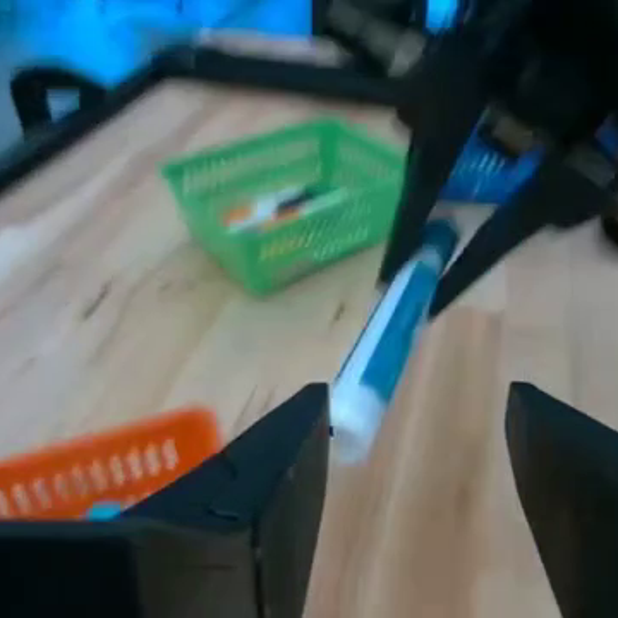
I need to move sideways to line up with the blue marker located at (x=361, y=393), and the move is 1.3 centimetres to the left.
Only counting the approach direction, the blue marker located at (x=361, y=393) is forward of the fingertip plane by 4.1 centimetres.
